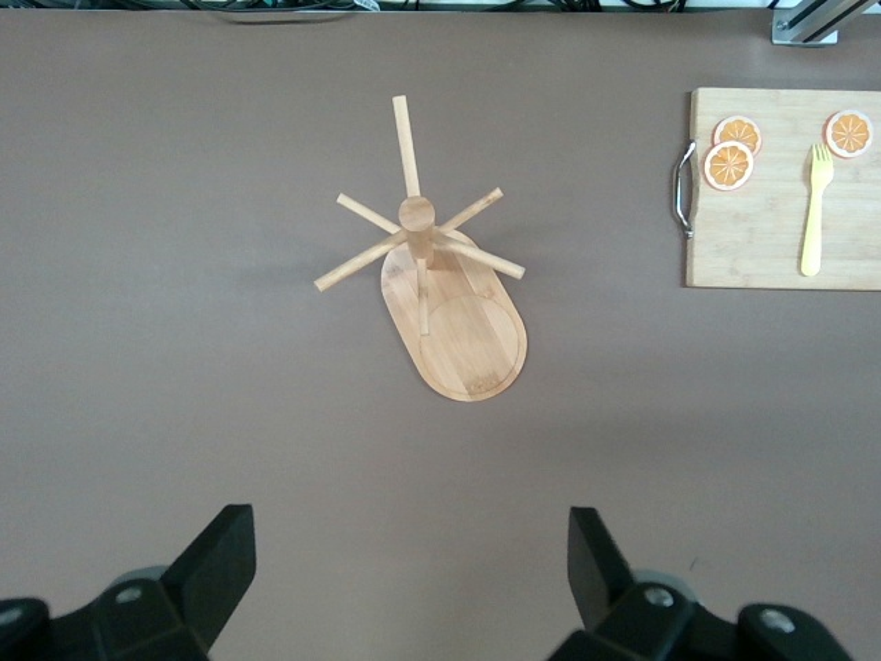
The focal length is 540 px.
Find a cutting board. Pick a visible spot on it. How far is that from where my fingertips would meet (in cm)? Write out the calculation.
Where the fingertips would meet: pixel (411, 538), depth ≈ 16.4 cm
Cutting board: pixel (748, 240), depth ≈ 64.0 cm
Forward = object depth − fingertip depth = 64.0 − 16.4 = 47.6 cm
Right of the fingertips ≈ 37.7 cm
Down from the fingertips ≈ -17.8 cm
Straight-line distance = √(forward² + right² + down²) = √(47.6² + 37.7² + (-17.8)²) = 63.3 cm
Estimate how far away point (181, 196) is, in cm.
63.1
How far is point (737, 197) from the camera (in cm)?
63.7
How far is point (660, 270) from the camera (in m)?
0.655
